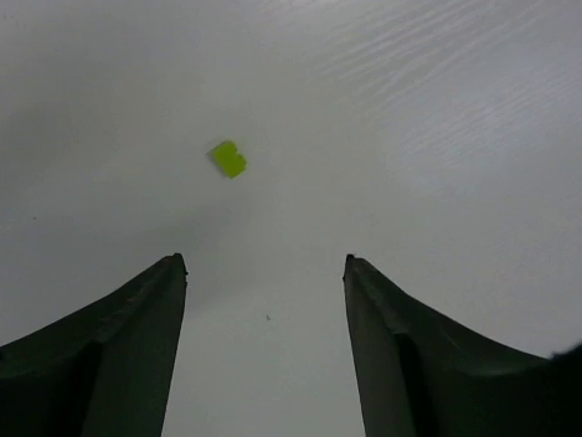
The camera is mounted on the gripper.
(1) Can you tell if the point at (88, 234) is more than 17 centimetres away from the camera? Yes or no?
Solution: Yes
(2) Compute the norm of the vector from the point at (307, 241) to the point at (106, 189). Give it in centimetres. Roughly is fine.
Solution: From the point at (307, 241) to the point at (106, 189) it is 11 centimetres.
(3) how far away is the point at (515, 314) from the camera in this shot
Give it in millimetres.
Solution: From the viewpoint of this photo, the point at (515, 314) is 303 millimetres away.
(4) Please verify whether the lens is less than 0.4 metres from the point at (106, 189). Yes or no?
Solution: Yes
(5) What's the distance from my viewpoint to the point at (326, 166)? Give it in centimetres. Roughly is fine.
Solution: The camera is separated from the point at (326, 166) by 25 centimetres.
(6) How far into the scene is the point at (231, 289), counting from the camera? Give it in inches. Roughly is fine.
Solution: The camera is separated from the point at (231, 289) by 11 inches.
